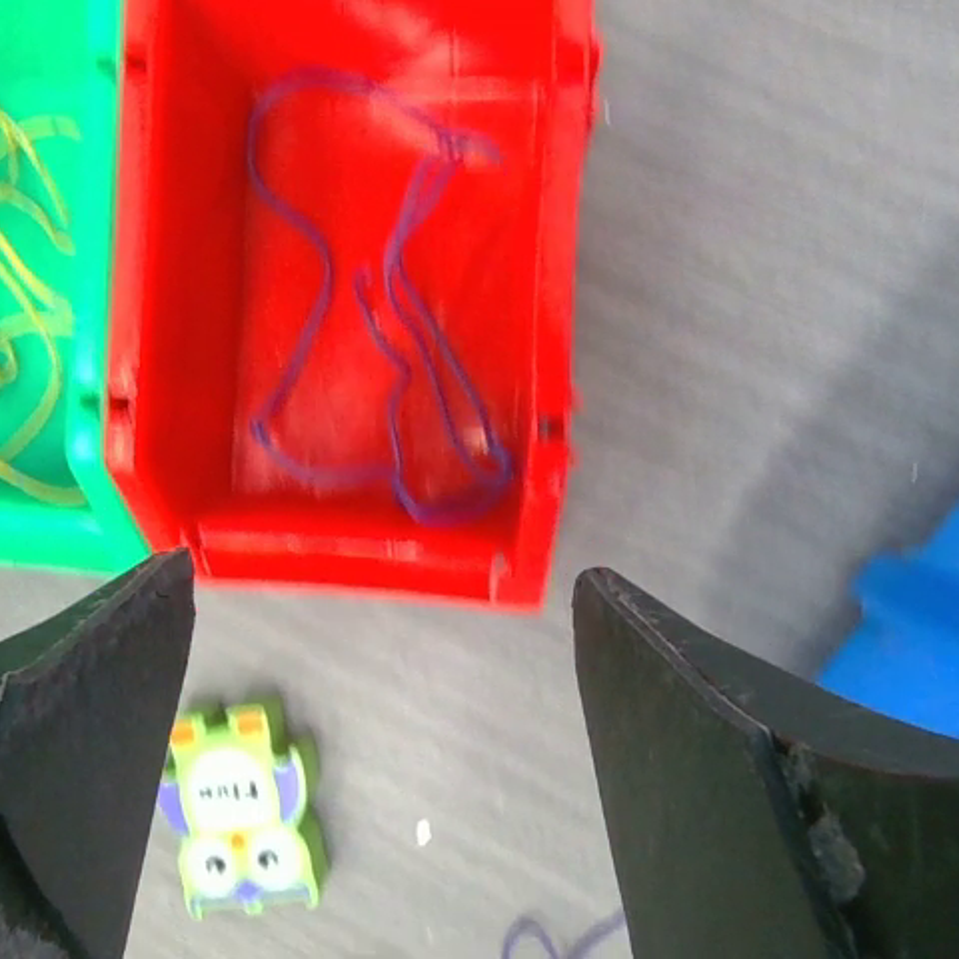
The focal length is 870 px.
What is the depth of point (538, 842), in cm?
30.0
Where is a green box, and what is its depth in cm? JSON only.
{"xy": [34, 48], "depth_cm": 29.5}
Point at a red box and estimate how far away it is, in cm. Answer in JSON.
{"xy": [488, 64], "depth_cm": 27.8}
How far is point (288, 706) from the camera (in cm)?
30.9
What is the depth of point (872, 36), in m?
0.271
